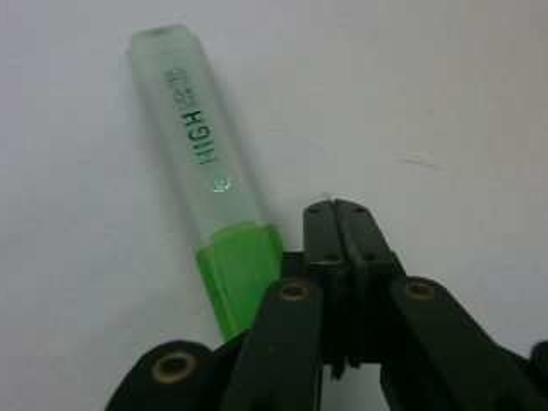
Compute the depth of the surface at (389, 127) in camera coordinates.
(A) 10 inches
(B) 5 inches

(B) 5 inches

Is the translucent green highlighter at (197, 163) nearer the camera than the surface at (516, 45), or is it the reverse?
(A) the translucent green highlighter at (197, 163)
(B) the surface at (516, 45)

(A) the translucent green highlighter at (197, 163)

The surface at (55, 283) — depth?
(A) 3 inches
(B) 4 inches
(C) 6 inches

(B) 4 inches

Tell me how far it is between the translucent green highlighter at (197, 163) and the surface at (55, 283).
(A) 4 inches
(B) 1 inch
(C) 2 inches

(C) 2 inches

